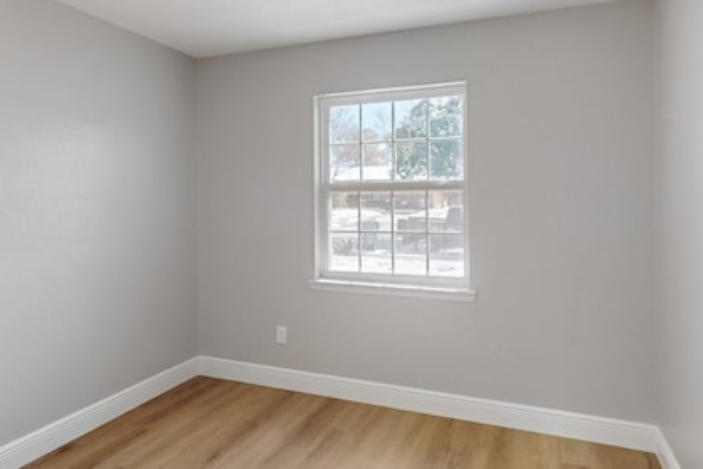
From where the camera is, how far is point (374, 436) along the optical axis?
9.00ft

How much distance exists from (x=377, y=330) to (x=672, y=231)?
177cm

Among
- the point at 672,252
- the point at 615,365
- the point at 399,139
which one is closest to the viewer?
the point at 672,252

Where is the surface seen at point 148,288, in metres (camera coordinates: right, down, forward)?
(-1.39, 0.36, 3.19)

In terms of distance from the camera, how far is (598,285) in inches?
101

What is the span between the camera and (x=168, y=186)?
3.31 meters

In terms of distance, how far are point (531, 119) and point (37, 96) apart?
2727 mm

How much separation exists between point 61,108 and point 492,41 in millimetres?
2515

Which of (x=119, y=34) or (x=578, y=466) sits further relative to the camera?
(x=119, y=34)

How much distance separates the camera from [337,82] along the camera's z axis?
308 centimetres

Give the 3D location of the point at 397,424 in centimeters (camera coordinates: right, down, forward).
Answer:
(28, 113, 288)

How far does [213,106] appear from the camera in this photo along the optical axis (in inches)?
136

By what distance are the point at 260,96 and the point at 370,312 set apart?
5.70ft

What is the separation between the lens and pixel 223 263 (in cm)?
354

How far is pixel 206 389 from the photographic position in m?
3.41

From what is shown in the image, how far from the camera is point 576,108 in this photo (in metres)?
2.53

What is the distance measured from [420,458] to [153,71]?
2.95 metres

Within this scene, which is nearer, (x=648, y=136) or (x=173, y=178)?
(x=648, y=136)

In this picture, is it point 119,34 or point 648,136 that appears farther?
point 119,34

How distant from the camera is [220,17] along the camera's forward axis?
268cm

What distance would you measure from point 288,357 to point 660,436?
2.25 metres

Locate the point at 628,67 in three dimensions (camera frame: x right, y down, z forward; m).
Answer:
(1.51, -0.91, 2.41)

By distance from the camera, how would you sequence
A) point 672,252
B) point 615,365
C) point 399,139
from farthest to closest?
1. point 399,139
2. point 615,365
3. point 672,252
